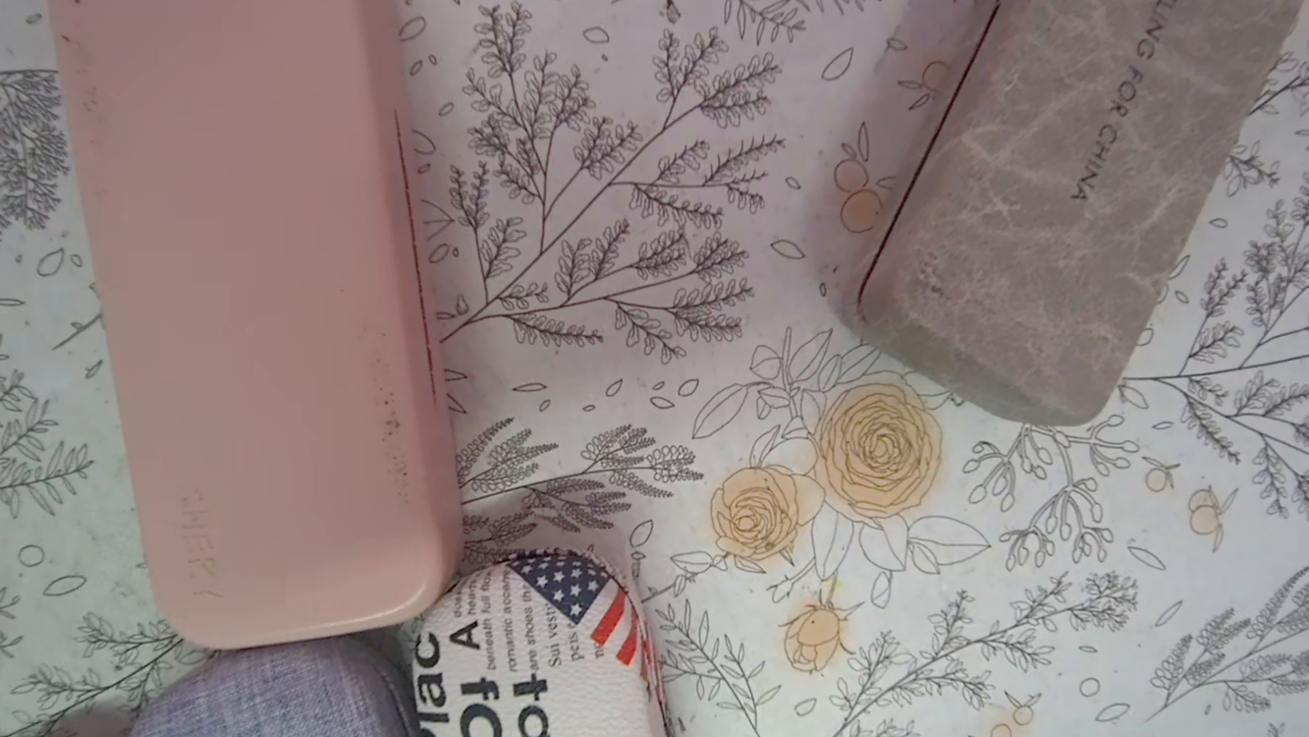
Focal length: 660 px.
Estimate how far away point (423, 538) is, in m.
0.153
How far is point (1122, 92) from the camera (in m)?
0.154
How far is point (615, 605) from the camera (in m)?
0.157
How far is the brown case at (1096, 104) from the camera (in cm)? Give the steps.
True size ≈ 6.4 cm
Endpoints: (977, 46), (1222, 167)
Size in pixels = √((1222 - 977)² + (167 - 46)²) = 273 px
Depth = focal length × true size / size in pixels = 660 × 6.4 / 273 = 15.5 cm
